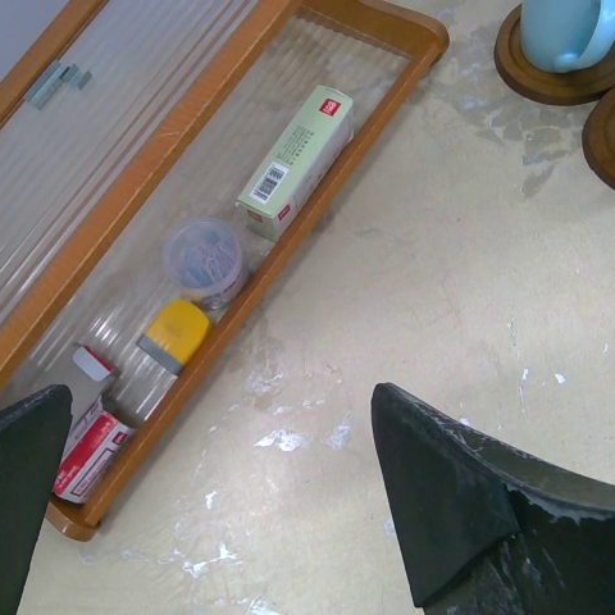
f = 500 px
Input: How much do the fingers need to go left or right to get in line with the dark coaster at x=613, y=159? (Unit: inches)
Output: It's 11.1 in right.
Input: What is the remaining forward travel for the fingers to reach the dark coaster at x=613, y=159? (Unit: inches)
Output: Roughly 9.7 in ahead of the tips.
